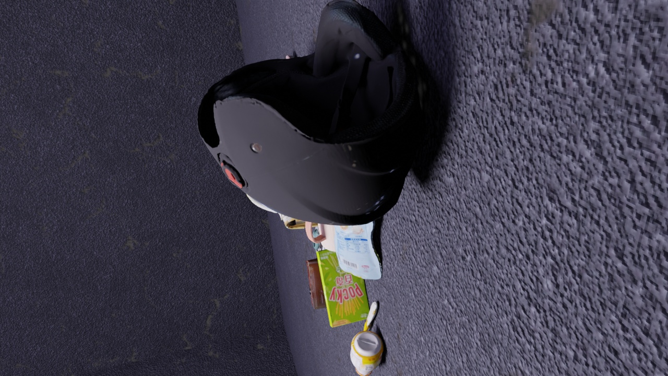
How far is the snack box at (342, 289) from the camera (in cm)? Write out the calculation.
Edge pixels: (327, 250), (341, 325)
Physical size: about 15.7 cm
Size in the image = sqrt((341 - 327)^2 + (325 - 250)^2) = 76 px
Focal length: about 480 px
Depth = focal length * physical size / size in the image = 480 * 15.7 / 76 = 99.2 cm
